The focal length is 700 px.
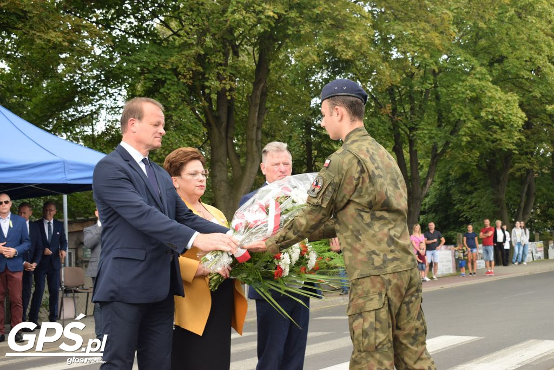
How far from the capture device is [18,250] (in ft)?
36.4

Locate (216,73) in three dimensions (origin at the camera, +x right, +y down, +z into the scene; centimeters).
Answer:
(-180, -333, 2092)

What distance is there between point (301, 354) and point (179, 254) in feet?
4.92

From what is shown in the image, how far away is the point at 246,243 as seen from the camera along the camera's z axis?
4570 millimetres

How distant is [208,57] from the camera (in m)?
20.8

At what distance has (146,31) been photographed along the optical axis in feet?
71.1

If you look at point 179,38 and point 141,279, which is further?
point 179,38

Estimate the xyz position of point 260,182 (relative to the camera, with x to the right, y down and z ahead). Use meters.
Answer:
(-0.73, -0.10, 31.19)

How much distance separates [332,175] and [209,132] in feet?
61.3

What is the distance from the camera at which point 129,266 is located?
4.05 m

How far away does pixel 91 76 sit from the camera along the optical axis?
2072cm

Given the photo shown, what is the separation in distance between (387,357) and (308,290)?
183cm

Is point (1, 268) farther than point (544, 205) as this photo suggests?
No

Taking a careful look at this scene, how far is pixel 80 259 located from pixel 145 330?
12.3 metres

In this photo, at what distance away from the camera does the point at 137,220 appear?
403 centimetres

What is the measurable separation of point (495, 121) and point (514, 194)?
1159 centimetres

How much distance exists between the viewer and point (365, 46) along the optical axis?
21594 millimetres

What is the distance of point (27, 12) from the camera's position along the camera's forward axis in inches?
686

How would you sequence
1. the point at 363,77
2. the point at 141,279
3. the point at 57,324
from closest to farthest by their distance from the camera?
the point at 141,279 < the point at 57,324 < the point at 363,77

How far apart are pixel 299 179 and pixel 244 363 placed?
12.3 ft

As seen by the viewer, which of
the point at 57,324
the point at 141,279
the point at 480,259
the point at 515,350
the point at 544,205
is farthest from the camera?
the point at 544,205

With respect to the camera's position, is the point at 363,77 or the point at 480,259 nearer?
the point at 363,77

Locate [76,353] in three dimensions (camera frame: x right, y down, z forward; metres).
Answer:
(-2.80, 2.35, 9.80)
